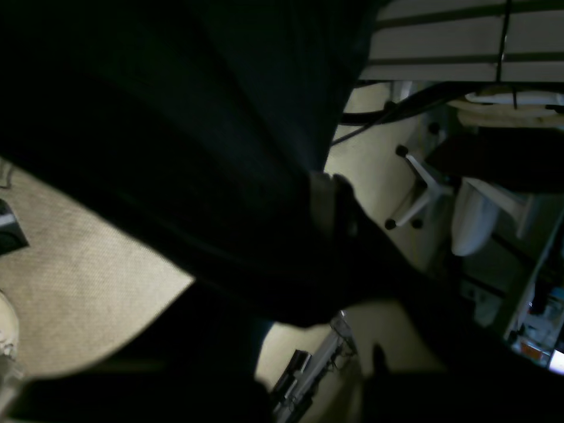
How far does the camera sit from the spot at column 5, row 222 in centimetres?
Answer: Approximately 74.8 cm
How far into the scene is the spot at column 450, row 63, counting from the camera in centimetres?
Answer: Approximately 26.0 cm
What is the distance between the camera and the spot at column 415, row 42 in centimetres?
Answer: Approximately 27.2 cm
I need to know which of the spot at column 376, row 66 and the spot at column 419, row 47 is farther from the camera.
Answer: The spot at column 376, row 66
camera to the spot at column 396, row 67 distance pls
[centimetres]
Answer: Approximately 29.8 cm
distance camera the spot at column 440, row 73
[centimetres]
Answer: Approximately 27.1 cm
